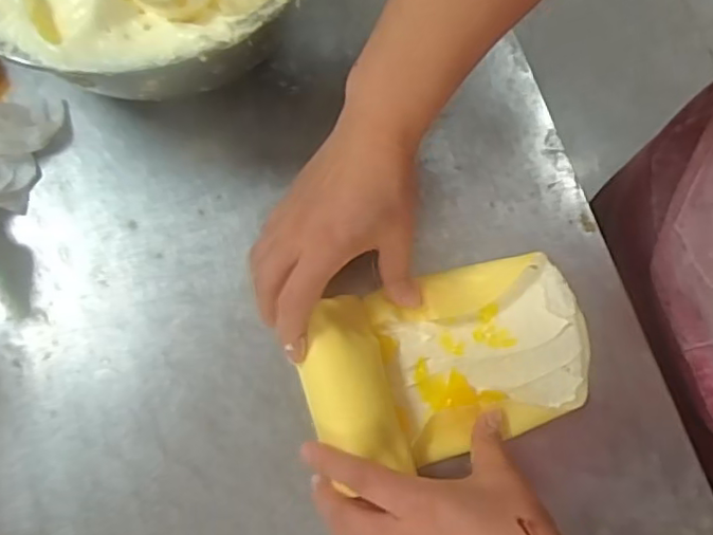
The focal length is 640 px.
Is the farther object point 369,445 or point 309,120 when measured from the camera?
point 309,120

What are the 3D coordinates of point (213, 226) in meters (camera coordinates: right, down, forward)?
(-0.097, -0.028, 0.430)

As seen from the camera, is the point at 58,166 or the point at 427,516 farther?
the point at 58,166

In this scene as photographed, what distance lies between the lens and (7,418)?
1.298ft

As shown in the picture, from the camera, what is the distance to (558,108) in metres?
1.230

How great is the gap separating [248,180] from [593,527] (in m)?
0.315

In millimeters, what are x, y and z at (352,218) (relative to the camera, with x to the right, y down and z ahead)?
(-2, -28, 356)

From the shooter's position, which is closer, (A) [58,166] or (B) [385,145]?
(B) [385,145]

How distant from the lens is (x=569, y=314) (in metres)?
0.418

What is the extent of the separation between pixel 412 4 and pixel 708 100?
27.2 cm

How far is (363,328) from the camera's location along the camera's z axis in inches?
15.47

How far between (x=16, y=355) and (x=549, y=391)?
341 mm

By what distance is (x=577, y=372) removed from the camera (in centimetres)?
41.0

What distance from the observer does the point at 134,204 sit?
43.3cm

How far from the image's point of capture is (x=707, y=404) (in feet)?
1.541

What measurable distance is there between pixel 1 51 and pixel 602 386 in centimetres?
40.2

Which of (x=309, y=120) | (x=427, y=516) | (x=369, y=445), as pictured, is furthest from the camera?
(x=309, y=120)

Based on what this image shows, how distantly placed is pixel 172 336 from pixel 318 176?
14.4cm

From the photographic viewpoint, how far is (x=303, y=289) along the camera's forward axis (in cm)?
36.1

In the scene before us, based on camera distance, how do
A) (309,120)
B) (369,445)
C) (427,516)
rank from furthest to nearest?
(309,120)
(369,445)
(427,516)

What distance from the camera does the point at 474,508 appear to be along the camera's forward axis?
0.324 m

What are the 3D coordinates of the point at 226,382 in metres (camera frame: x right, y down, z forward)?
(-0.083, 0.073, 0.406)

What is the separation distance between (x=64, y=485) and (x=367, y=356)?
0.200m
